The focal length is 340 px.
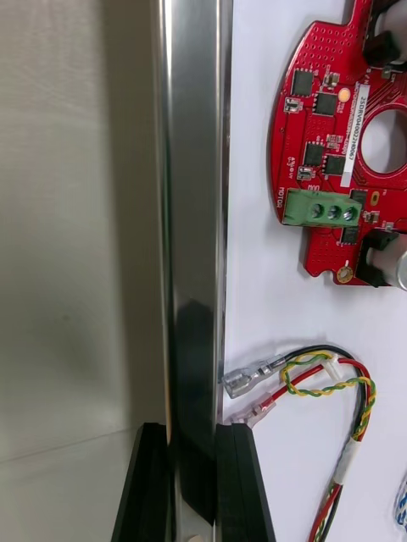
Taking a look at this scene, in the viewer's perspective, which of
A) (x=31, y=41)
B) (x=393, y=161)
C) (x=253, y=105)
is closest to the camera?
(x=31, y=41)

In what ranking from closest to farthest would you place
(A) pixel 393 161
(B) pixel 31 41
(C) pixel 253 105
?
(B) pixel 31 41
(C) pixel 253 105
(A) pixel 393 161

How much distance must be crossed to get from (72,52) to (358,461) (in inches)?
8.77

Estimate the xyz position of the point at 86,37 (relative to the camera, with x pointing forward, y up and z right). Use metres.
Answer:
(0.087, 0.061, -0.029)

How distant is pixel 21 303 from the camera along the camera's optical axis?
3.96 inches

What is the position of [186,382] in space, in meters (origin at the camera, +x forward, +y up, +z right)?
(0.076, -0.026, -0.002)

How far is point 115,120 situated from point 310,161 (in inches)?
2.59

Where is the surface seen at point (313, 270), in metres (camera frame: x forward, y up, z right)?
(0.128, 0.000, 0.045)

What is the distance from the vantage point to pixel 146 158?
0.329ft

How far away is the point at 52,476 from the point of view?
12.1cm

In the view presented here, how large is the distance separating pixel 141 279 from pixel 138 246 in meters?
0.011

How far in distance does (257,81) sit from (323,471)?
18.6cm

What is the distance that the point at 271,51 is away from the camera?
0.335 feet

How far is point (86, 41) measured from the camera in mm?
87

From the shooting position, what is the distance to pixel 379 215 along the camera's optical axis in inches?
5.09

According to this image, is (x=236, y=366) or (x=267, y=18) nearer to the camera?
(x=267, y=18)

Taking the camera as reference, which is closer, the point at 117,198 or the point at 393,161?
the point at 117,198

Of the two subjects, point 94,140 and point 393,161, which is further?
point 393,161

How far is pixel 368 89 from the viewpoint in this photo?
0.114 meters

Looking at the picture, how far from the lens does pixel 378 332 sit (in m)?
0.155

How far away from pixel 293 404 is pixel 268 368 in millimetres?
30

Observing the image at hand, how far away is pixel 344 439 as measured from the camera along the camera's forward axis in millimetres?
172

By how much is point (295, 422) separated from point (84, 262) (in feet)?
0.397
